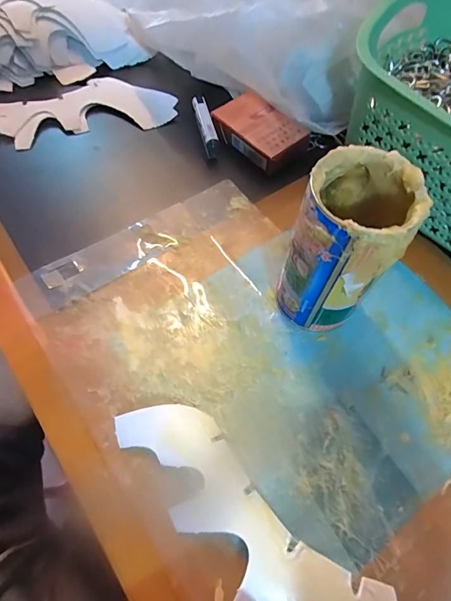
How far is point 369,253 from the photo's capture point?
0.214 metres

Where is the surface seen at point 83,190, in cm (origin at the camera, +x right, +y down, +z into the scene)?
(-14.8, -11.5, 40.7)

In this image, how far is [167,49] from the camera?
395 mm

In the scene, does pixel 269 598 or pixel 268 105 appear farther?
pixel 268 105

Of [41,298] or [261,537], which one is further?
[41,298]

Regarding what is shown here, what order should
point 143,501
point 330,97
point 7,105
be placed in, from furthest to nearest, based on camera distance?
point 7,105 → point 330,97 → point 143,501

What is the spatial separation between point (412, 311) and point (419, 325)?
13 millimetres

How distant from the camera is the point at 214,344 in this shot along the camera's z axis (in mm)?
298

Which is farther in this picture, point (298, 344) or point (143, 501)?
point (298, 344)

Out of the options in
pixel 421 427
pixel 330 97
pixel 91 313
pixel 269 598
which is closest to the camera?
pixel 269 598

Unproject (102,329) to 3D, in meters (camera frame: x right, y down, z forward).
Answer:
(-0.094, 0.022, 0.300)

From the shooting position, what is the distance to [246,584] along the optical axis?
0.215m

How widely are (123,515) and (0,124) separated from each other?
39.4 cm

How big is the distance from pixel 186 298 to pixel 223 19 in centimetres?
22.5

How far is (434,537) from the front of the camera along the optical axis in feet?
0.790

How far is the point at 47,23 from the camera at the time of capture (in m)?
0.433

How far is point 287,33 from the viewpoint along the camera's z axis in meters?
0.329

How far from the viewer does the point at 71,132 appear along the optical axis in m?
0.410

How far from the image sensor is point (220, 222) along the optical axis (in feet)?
1.178

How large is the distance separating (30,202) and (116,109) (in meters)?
0.137

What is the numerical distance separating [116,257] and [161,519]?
20.4 centimetres

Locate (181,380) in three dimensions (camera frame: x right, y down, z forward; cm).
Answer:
(-3.2, 5.8, 28.1)

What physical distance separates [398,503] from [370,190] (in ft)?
0.664
